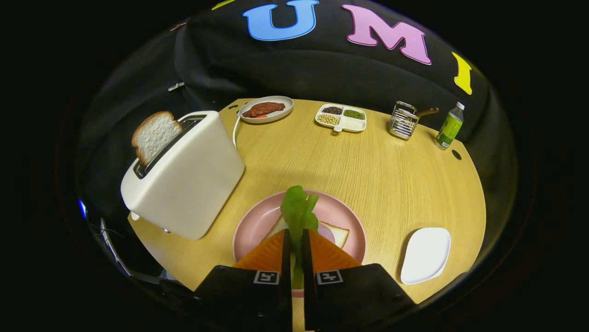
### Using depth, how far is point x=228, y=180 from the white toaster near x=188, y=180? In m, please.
around 0.093 m

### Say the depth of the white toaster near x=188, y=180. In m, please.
around 0.170 m

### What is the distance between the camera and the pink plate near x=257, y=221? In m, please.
around 0.234 m

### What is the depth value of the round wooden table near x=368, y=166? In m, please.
around 0.321 m

